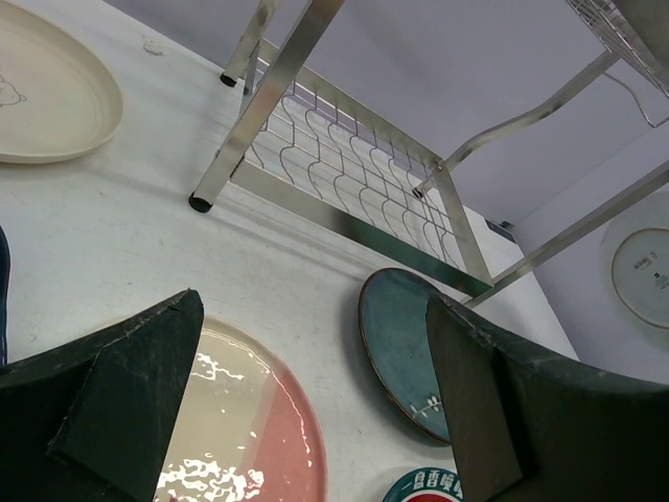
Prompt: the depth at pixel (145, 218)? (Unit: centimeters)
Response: It's about 36.4 centimeters away.

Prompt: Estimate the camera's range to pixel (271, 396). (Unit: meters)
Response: 0.326 meters, roughly.

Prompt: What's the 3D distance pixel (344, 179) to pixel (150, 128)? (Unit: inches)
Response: They're about 11.3 inches apart.

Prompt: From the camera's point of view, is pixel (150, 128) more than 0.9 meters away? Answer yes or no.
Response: no

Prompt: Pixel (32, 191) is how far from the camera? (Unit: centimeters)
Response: I'd say 31.4 centimeters.

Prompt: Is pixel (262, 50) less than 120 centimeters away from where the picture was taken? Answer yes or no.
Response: yes

